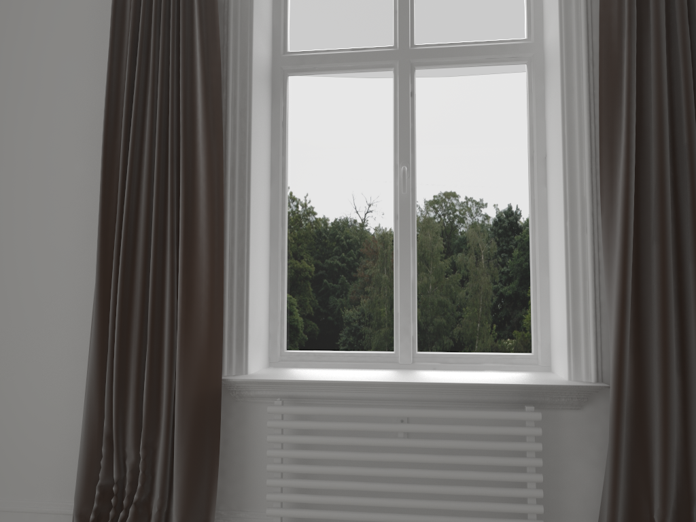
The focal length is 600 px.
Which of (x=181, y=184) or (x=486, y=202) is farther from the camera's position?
(x=486, y=202)

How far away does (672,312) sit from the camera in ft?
5.95

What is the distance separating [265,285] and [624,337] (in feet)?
4.31

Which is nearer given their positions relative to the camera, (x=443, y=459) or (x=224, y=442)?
(x=443, y=459)

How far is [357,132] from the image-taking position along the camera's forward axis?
8.27 ft

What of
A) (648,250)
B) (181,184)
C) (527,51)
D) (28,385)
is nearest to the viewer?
(648,250)

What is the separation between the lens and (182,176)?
6.83 ft

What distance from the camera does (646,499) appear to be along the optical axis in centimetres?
184

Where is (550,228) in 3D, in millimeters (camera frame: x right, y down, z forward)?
(772, -126, 2301)

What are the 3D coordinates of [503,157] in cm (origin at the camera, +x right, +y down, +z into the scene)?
(63, -42, 243)

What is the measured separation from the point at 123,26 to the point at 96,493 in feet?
5.48

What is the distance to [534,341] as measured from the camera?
2.35 metres

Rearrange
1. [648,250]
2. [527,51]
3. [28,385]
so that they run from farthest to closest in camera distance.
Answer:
1. [527,51]
2. [28,385]
3. [648,250]

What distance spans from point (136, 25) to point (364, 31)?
920mm

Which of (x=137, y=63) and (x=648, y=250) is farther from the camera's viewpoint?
(x=137, y=63)

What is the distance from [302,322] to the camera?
2.49m

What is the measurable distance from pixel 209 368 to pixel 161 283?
1.11ft

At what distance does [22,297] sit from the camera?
2.28m

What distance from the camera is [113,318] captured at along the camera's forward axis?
209 cm

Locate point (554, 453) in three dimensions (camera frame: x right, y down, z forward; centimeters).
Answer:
(68, 63, 198)

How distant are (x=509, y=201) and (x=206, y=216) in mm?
1188

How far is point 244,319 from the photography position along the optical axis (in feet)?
7.17

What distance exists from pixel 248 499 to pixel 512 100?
1.83m
